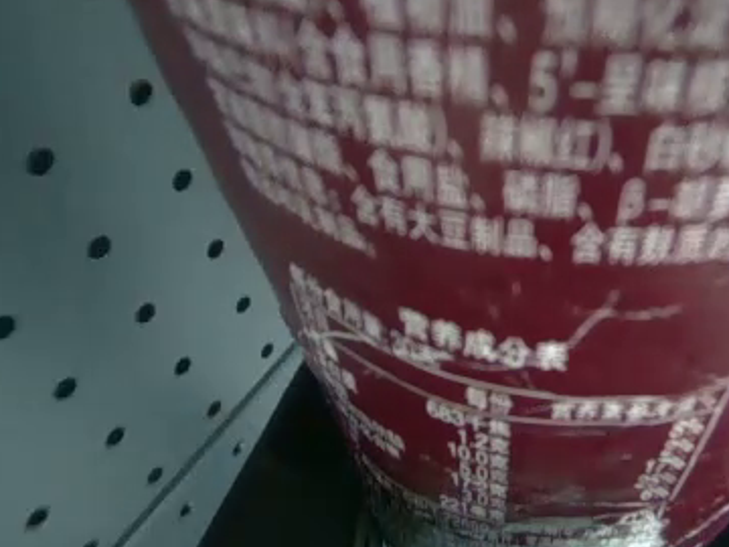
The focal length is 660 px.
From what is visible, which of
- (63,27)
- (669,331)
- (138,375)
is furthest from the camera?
(138,375)

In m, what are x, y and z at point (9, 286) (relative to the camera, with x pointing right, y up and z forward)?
(-0.072, -0.003, 0.151)

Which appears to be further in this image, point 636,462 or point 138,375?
point 138,375

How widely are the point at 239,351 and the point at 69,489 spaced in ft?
0.202

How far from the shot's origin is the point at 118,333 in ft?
0.589

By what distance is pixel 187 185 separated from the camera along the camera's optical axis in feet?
0.598

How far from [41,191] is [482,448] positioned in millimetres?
125

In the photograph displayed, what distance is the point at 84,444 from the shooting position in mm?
184

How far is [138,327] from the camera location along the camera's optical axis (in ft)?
0.607

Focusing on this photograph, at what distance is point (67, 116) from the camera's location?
14.9 cm

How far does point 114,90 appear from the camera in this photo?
6.10 inches

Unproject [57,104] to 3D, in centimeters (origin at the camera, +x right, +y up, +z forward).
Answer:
(-6.0, 3.3, 14.6)

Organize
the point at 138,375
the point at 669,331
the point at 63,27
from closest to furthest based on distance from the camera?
the point at 669,331
the point at 63,27
the point at 138,375

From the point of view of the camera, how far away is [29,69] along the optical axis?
13.9 centimetres

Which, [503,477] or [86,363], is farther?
[86,363]

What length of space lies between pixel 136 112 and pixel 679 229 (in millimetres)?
147

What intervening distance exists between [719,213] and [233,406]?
0.212m

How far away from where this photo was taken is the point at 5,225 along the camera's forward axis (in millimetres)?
146

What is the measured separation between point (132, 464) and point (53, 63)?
4.41 inches

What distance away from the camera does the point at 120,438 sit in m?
0.195

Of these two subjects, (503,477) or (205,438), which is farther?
(205,438)

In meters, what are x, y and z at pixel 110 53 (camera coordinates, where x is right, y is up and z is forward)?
(-0.052, 0.045, 0.152)

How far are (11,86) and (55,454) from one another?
0.295 ft
